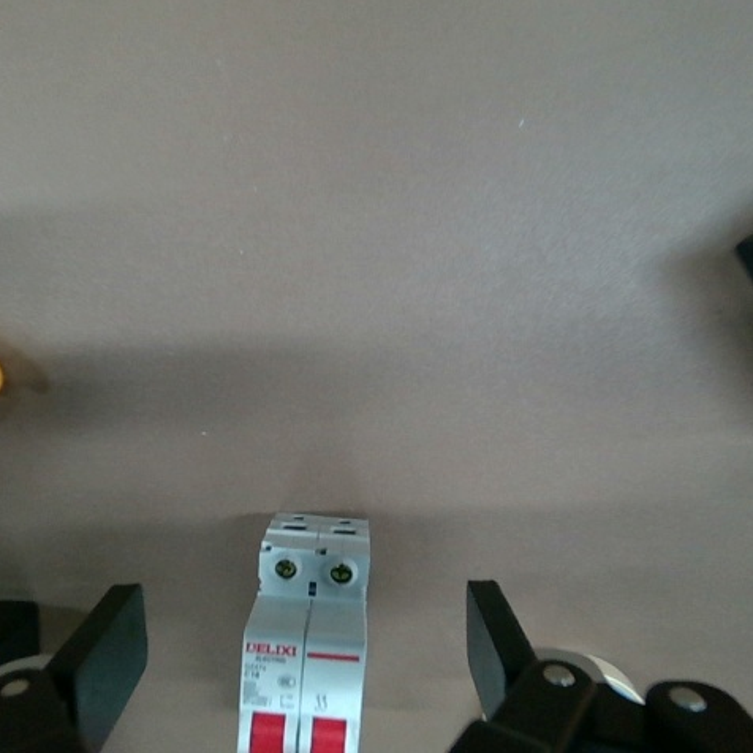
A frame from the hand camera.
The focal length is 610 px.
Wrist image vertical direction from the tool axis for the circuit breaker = down
